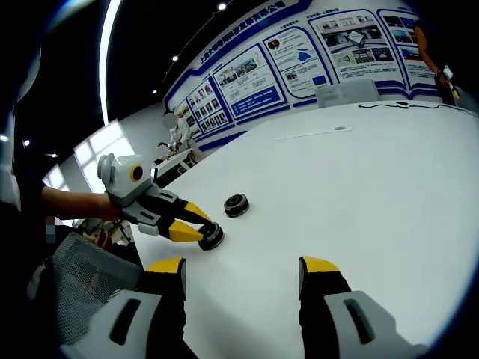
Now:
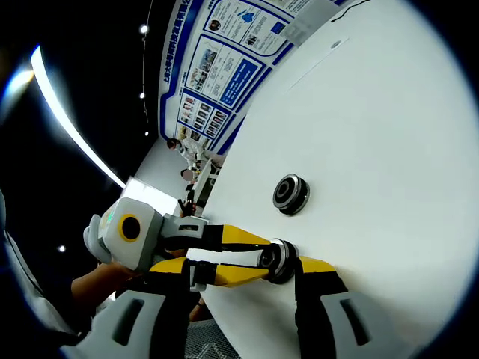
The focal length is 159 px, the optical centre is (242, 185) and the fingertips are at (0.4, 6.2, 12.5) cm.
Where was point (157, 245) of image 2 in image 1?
[139, 196]
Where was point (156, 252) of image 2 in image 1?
[136, 199]
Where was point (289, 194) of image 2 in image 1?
[235, 204]
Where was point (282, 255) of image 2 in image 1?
[214, 232]
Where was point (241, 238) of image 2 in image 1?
[196, 211]
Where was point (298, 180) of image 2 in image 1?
[244, 199]
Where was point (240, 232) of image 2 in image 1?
[197, 208]
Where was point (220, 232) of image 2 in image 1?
[185, 204]
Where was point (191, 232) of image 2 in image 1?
[167, 198]
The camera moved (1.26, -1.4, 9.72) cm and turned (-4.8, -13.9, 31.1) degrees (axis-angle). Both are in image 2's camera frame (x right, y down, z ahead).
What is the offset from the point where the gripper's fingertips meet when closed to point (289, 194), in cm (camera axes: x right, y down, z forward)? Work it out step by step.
Same point in image 1: (235, 204)
Lens distortion: small
Corrected for the turn = (235, 204) rotated by (4.8, 13.9, -31.1) degrees = (280, 182)
Parallax in y = 182 - 194 = -12 px
Pixels from centre = 182 - 185 = -3 px
Depth = (focal length * move down - pixels from centre * move ahead) / parallax = (159 * (-1.4) - (-3) * 9.72) / (-12) = (-222.6 - (-29.16)) / (-12) = -193.44 / (-12) = 16.1 cm
Right of the camera = (x - centre x) * depth / focal length = (289 - 242) * 16.1 / 159 = 4.8 cm
Down from the camera = (y - centre y) * depth / focal length = (194 - 185) * 16.1 / 159 = 0.9 cm
Offset = (right, down, depth) - fingertips = (4.8, 0.9, 16.1) - (0.4, 6.2, 12.5) = (4.4, -5.3, 3.6) cm
Would closing now pinch that exact spot? no
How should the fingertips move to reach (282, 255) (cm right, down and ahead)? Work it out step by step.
Same point in image 1: (214, 232)
Lens distortion: too large to triangulate
Estimated depth ~ 12.2 cm
Right of the camera ~ 3.4 cm
Down from the camera ~ 6.0 cm
Offset = (right, down, depth) - fingertips = (3.4, 6.0, 12.2) - (0.4, 6.2, 12.5) = (3.0, -0.2, -0.3) cm
Would closing now pinch that exact spot? maybe
